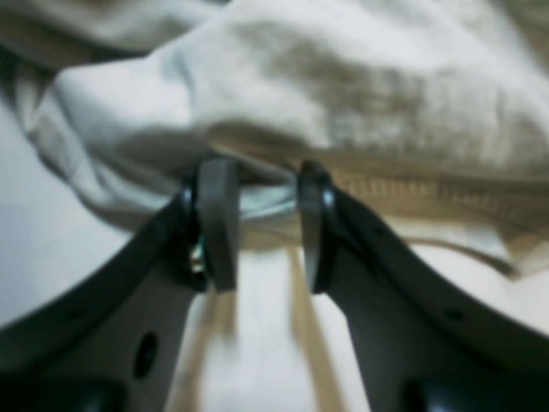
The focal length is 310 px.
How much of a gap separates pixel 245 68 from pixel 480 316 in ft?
0.289

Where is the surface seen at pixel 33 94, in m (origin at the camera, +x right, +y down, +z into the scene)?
(-0.105, -0.049, 0.133)

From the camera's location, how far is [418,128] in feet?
0.350

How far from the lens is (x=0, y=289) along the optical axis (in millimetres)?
143

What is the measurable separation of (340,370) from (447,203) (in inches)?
3.49

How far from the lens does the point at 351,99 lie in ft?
0.334

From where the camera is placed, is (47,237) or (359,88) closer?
(359,88)

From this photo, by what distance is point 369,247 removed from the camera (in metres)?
0.073

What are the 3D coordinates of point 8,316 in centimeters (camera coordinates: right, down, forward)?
(-12.4, 5.1, 14.2)

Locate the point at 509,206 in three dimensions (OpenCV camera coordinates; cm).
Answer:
(10.5, 0.0, 14.1)

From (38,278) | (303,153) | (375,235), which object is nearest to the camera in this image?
(375,235)

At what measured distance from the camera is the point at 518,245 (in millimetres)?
141

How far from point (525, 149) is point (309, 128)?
0.081m

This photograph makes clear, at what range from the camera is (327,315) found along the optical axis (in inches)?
5.57

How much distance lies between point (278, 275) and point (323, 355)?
41mm

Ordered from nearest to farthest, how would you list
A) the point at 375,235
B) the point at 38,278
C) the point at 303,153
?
the point at 375,235 < the point at 303,153 < the point at 38,278

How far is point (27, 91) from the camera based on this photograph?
13.2 cm

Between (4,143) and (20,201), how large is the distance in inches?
1.14

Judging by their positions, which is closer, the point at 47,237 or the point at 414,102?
the point at 414,102

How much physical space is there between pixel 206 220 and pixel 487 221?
129mm

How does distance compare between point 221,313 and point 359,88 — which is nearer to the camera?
point 359,88

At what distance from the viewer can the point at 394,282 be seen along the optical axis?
0.206 feet

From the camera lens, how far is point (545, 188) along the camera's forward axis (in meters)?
0.137
